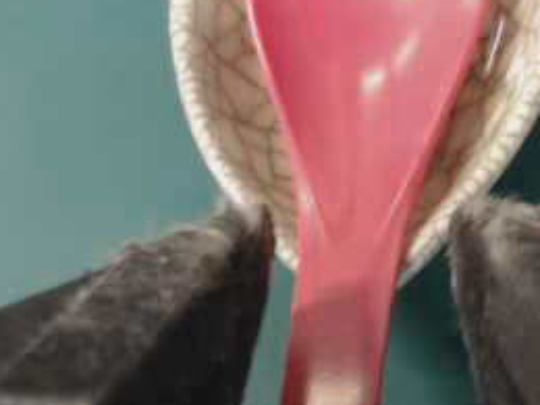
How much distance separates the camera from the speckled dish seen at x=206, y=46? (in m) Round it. The depth is 0.22 meters.
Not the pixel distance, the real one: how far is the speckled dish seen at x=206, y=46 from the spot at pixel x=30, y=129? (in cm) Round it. It's about 4 centimeters.
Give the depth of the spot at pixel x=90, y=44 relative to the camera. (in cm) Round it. 25 centimeters or so.
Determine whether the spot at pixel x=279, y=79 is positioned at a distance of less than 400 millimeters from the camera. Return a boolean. True
